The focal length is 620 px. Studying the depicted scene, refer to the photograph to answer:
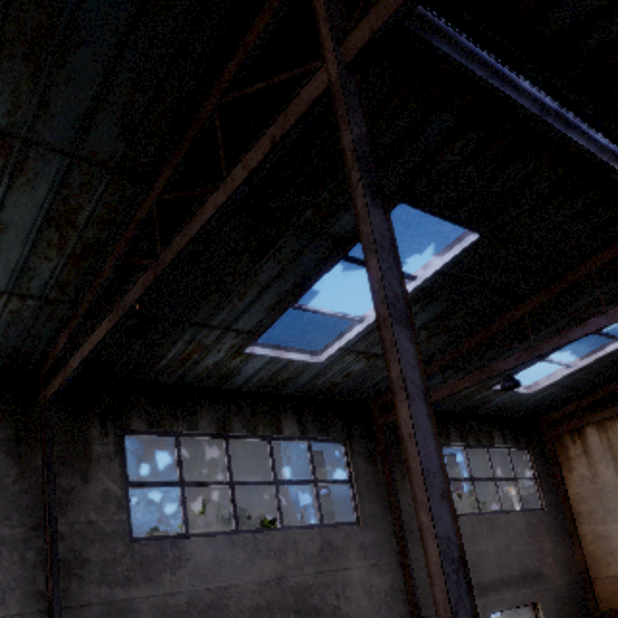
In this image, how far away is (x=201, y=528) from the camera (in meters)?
37.5

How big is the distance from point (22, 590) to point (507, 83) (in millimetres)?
9629

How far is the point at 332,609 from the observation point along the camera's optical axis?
12107 millimetres

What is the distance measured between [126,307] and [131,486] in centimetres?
434

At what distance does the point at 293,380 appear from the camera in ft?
44.2

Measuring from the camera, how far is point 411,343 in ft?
13.9

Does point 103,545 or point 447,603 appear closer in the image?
point 447,603

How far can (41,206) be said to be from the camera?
7801mm

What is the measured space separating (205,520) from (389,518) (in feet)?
86.5

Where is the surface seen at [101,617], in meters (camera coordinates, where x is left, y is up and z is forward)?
(3.41, -5.04, 9.45)

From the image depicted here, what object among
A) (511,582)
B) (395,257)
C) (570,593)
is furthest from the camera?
(570,593)

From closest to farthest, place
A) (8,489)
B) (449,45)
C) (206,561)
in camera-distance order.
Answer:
1. (449,45)
2. (8,489)
3. (206,561)

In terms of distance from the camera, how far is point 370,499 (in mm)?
14157

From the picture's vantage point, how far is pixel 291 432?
13640 millimetres

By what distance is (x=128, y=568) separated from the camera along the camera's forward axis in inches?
397

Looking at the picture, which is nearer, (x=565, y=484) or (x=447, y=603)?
(x=447, y=603)

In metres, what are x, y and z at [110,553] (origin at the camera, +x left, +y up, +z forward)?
(3.39, -4.18, 10.03)

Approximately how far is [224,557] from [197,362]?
3771 millimetres

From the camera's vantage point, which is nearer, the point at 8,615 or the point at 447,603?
the point at 447,603

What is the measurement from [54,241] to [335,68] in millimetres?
4824

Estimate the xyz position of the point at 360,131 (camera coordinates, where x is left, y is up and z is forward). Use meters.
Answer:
(-0.40, 1.29, 5.00)

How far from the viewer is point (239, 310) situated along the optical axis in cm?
1066

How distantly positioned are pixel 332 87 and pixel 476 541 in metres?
14.0
